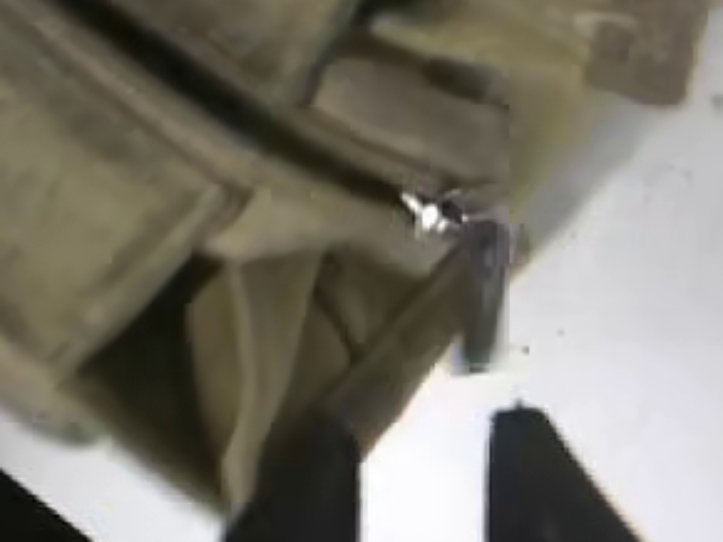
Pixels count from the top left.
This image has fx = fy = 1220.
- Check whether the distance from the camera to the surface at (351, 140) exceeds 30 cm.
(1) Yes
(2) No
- 2
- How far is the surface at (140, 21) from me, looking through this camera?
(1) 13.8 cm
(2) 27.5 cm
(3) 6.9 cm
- 1
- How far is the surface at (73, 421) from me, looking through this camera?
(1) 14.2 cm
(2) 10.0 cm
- 1
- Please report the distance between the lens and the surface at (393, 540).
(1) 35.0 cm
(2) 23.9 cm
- 1
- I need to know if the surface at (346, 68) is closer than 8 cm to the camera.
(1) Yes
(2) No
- 2
